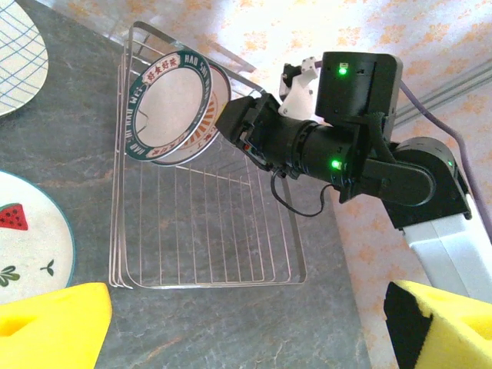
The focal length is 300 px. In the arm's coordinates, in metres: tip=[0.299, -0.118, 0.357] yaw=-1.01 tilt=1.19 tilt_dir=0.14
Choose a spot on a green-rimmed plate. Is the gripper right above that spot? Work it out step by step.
Green-rimmed plate: pixel (165, 96)
Where the gripper would land: (11, 350)
Error right in the picture ≈ 0.066 m
Error up in the picture ≈ 0.339 m
Picture right, in the arm's axes = (cos(yaw), sin(yaw)) = (cos(-1.01), sin(-1.01)) = (0.532, -0.847)
Picture up, in the arm's axes = (-sin(yaw), cos(yaw)) = (0.847, 0.532)
Move = error right × picture right + error up × picture up = 0.066 × (0.532, -0.847) + 0.339 × (0.847, 0.532) = (0.322, 0.124) m
Target = tip + move = (0.299, -0.118) + (0.322, 0.124) = (0.621, 0.006) m
Distance to move = √(0.322² + 0.124²) = 0.345 m
Lined up (within 0.02 m)? 0.345 ≥ 0.02, so no
